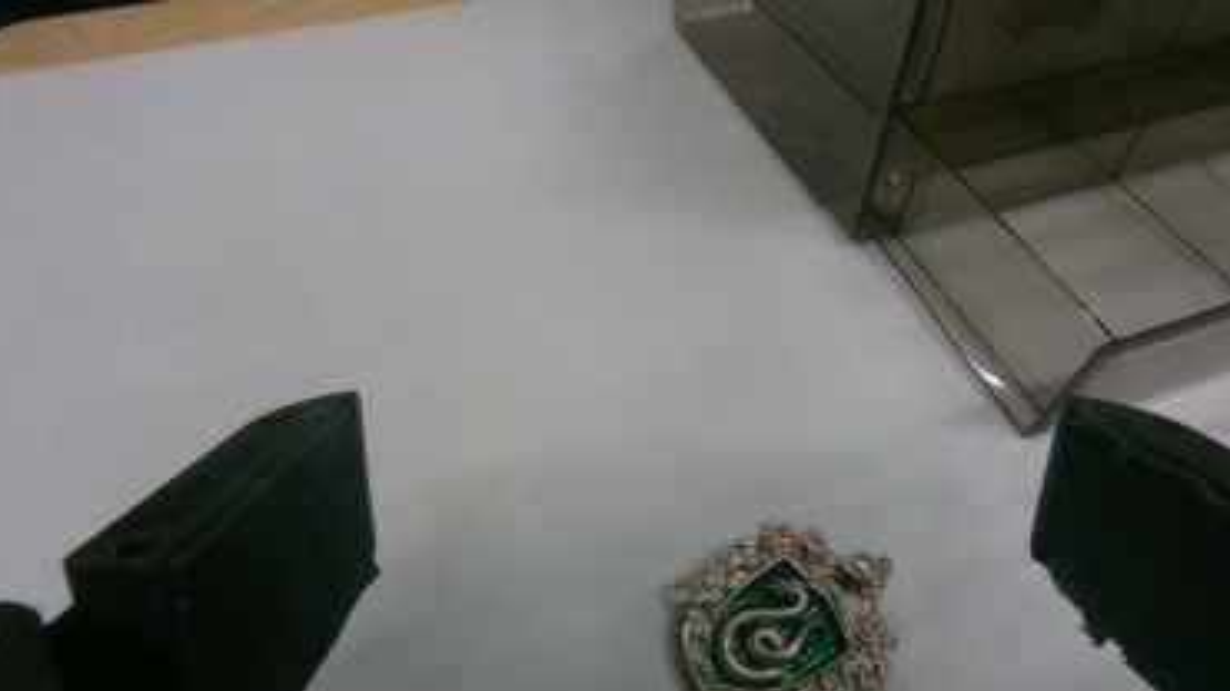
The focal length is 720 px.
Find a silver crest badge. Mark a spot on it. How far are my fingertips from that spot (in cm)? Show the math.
Where the fingertips would meet: at (696, 447), depth: about 11.4 cm
Silver crest badge: at (782, 639), depth: about 12.1 cm
Forward = object depth - fingertip depth = 12.1 - 11.4 = 0.7 cm
Right of the fingertips: about 1.5 cm
Down from the fingertips: about 3.3 cm
Straight-line distance = sqrt(forward^2 + right^2 + down^2) = sqrt(0.7^2 + 1.5^2 + 3.3^2) = 3.7 cm
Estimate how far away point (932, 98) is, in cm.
16.4
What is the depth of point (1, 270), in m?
0.194
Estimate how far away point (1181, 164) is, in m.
0.211
